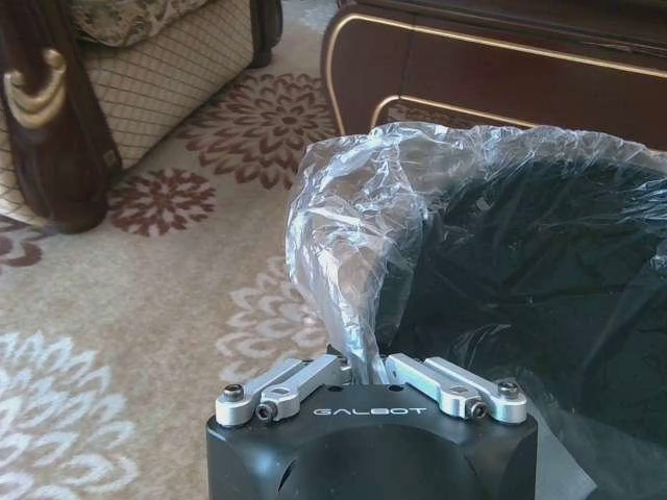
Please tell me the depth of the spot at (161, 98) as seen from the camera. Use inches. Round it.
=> Roughly 35 inches.
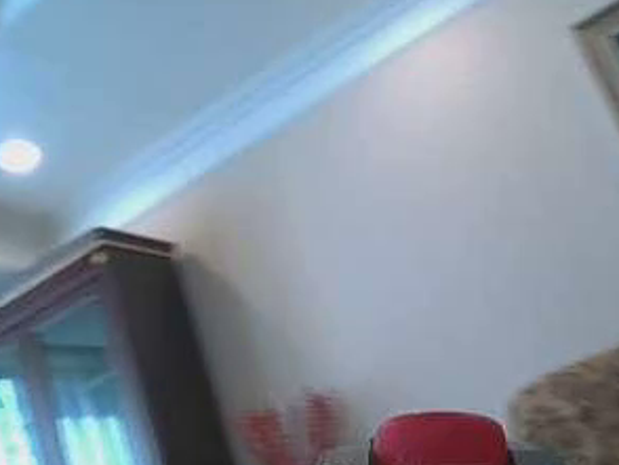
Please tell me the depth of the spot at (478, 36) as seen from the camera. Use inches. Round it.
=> Roughly 114 inches.
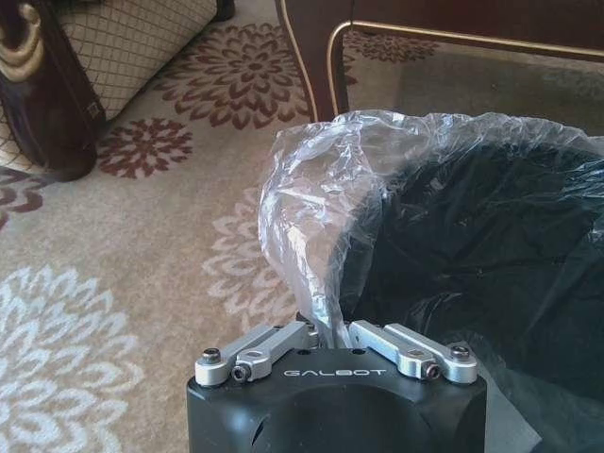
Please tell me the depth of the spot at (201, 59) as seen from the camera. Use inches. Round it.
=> Roughly 44 inches.
